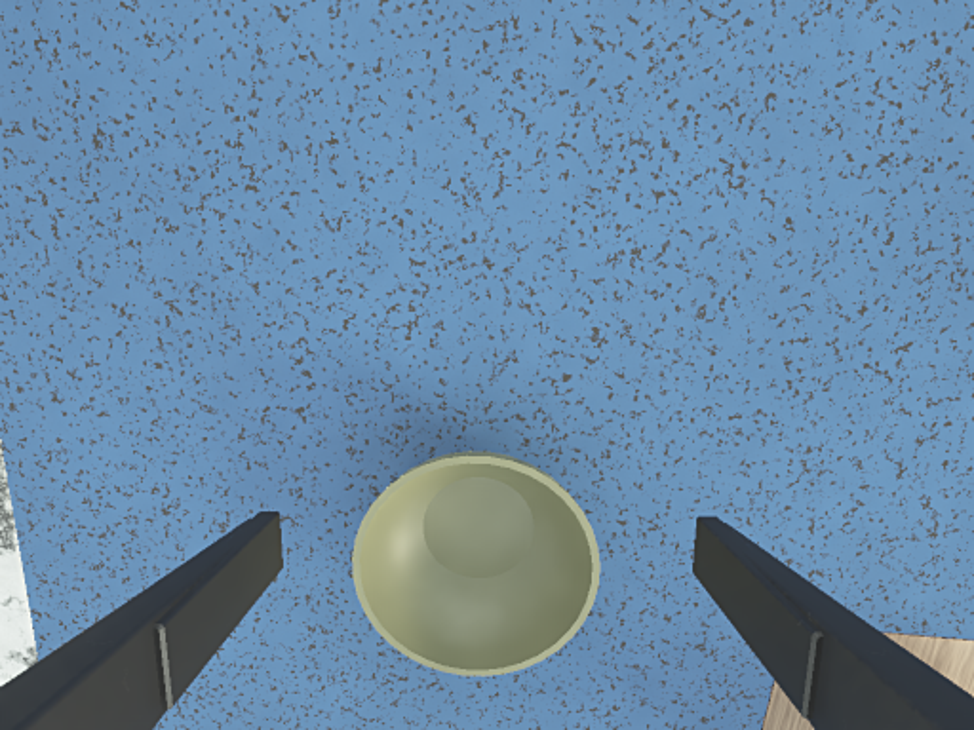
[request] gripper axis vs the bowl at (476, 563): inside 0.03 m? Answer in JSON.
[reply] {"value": false}
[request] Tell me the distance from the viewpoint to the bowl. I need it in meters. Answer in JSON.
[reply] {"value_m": 0.196}
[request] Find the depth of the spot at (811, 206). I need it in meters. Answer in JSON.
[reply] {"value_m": 0.168}
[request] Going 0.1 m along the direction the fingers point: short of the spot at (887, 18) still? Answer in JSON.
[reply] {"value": false}
